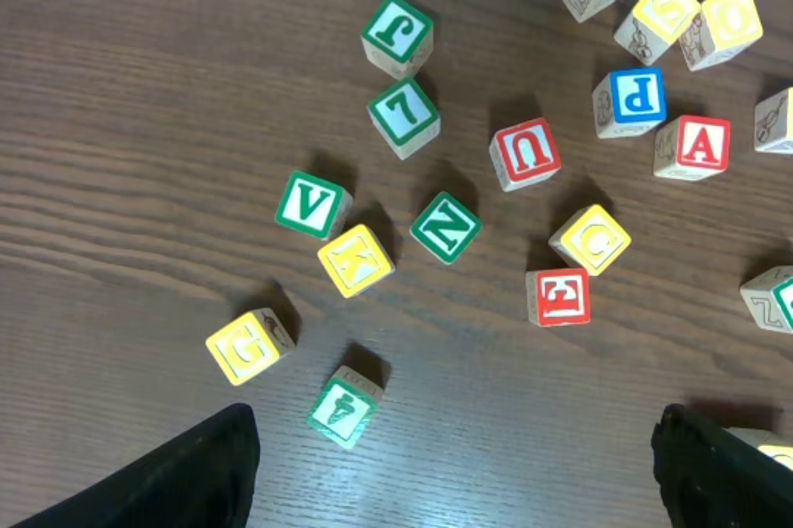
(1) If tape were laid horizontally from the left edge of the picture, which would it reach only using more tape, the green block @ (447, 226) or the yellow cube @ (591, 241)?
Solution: the yellow cube
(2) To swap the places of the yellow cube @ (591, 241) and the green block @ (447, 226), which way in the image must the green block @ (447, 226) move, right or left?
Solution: right
